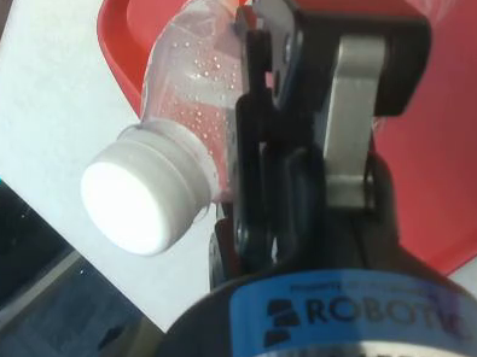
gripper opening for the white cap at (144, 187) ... 3 centimeters
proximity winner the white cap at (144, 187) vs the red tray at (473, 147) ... the white cap
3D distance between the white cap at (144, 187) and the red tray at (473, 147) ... 25 centimeters
